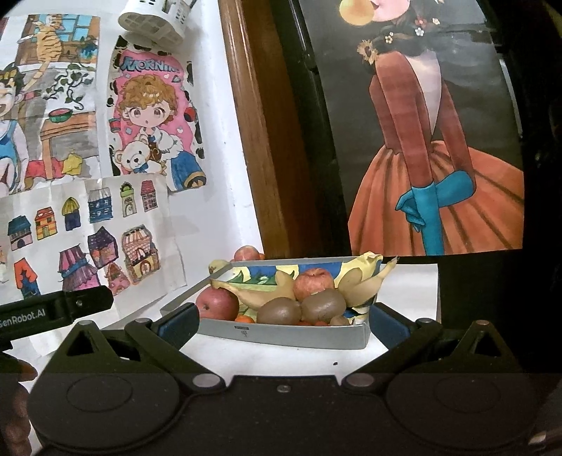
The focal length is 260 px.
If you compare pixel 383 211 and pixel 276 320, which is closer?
pixel 276 320

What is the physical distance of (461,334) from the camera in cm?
7.3

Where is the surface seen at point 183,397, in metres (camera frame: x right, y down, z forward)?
(-0.022, 0.034, 0.047)

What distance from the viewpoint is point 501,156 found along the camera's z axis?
538 millimetres

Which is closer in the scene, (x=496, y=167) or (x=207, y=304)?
(x=207, y=304)

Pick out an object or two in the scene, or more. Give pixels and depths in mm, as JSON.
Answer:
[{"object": "white table", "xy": [263, 358], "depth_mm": 316}]

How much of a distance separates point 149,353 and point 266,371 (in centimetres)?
26.0

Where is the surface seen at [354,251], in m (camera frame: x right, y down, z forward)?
(0.232, 0.032, 0.843)

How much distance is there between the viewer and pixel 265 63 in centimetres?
62.2

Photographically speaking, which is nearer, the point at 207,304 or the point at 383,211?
the point at 207,304

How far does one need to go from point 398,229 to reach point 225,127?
589 millimetres

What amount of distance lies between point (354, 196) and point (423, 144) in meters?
0.269

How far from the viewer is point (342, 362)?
0.281m

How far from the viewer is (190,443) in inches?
1.37

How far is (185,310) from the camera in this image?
0.376 ft

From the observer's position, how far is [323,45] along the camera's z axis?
2.166 ft

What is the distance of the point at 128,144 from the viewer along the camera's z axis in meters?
0.436

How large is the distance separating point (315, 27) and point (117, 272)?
89.5 cm
